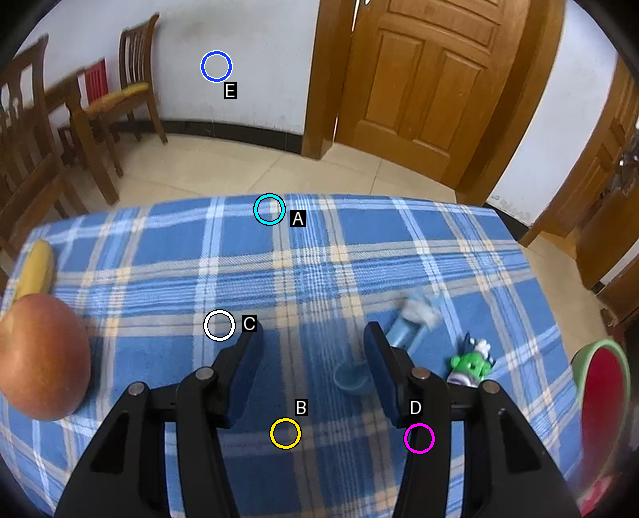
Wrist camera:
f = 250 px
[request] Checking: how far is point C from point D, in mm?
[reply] 109
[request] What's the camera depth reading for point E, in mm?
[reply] 892
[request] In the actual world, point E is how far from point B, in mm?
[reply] 1457
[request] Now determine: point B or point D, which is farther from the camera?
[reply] point B
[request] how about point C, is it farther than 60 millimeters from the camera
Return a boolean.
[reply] true
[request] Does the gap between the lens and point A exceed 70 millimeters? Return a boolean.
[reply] true
